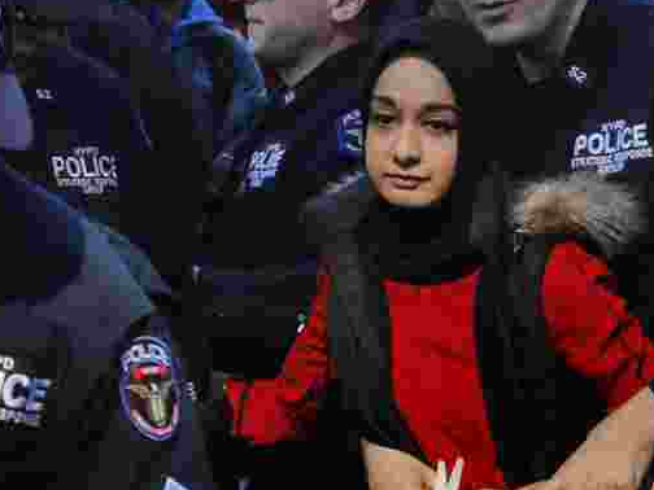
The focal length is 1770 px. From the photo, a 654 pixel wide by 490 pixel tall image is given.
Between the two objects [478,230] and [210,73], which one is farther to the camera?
[210,73]

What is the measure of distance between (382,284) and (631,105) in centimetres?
78

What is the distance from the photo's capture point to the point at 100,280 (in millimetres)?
2572

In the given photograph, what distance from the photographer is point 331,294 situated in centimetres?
368

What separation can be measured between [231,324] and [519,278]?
108cm

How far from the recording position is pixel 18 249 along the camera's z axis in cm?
252

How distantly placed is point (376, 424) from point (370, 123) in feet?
2.11

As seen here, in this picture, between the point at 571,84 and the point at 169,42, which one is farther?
the point at 169,42

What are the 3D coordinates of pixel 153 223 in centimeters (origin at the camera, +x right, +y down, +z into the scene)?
(-47, -6, 488)

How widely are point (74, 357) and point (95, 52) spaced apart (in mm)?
2795

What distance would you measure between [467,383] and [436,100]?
60 cm

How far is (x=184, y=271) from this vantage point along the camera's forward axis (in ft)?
16.7

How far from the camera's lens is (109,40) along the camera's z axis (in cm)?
517

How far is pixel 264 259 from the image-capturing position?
4409 millimetres

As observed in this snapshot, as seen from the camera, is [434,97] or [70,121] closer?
[434,97]

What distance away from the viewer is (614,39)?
13.4 ft

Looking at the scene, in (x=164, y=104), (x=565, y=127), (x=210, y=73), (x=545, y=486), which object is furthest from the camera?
(x=210, y=73)

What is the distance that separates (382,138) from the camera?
3.70m

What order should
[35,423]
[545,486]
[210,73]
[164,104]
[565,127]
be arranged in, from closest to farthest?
[35,423] → [545,486] → [565,127] → [164,104] → [210,73]

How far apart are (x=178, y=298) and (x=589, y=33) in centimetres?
116

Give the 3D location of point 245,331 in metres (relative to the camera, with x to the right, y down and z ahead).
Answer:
(-0.20, 0.21, 4.33)

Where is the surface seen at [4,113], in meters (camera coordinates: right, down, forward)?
(-0.44, -0.18, 2.47)

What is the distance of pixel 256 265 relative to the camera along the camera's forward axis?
442cm
